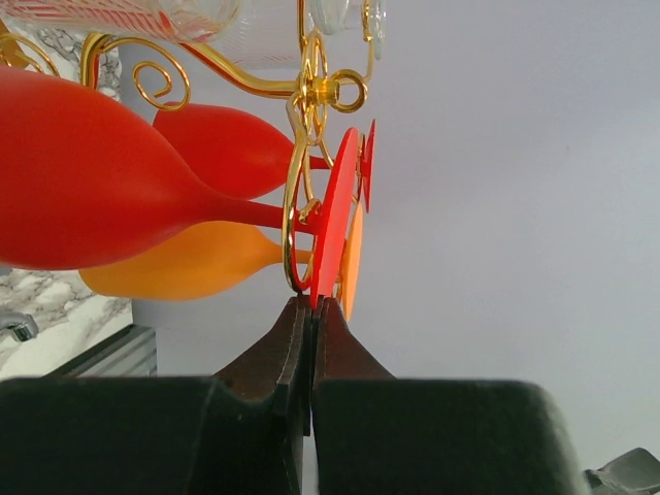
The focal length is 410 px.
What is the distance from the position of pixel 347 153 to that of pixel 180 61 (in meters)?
0.473

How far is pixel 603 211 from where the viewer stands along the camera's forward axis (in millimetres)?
452

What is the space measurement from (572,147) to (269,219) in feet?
1.426

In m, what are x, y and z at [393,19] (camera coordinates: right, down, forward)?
(0.068, -0.265, 0.455)

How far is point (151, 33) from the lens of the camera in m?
0.138

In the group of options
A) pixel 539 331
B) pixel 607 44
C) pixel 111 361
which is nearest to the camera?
pixel 607 44

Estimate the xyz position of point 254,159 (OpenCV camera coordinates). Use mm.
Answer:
(-60, -70, 304)

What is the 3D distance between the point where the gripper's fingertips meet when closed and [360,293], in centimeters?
39.6

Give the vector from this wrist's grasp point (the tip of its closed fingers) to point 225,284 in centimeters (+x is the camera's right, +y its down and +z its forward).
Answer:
(-6.3, 0.2, 11.3)

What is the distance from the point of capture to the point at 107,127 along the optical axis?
0.116 m

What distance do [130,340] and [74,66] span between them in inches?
14.56

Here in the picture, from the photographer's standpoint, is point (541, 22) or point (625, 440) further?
point (625, 440)

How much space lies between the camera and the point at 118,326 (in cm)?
56.2

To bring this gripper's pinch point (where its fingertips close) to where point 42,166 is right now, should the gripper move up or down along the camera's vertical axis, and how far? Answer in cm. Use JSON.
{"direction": "up", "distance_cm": 4.2}

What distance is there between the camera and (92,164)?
0.365 ft

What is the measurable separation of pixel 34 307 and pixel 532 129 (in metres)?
0.577

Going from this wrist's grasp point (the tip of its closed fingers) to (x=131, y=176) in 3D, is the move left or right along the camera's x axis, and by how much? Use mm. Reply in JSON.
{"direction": "left", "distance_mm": 52}

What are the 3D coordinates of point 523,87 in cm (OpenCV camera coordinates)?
(20.9, -18.2, 44.1)

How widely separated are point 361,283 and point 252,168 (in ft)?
0.893

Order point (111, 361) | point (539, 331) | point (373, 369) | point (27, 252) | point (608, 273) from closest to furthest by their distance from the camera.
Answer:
point (373, 369), point (27, 252), point (608, 273), point (539, 331), point (111, 361)

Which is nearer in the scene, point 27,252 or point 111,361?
point 27,252

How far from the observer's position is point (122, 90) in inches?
20.06

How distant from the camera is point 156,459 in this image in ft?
0.097

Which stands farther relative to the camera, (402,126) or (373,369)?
(402,126)

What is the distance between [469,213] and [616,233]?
6.40 inches

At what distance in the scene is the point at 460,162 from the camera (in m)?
0.474

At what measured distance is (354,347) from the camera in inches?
3.66
